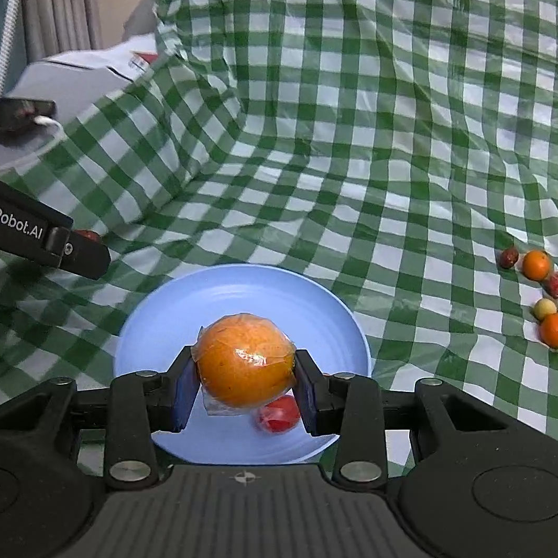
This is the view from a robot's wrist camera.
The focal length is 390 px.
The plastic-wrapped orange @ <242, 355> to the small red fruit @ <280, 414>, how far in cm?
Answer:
about 15.3 centimetres
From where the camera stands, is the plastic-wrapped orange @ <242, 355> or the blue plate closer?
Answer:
the plastic-wrapped orange
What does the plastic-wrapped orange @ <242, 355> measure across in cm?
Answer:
about 3.2 centimetres
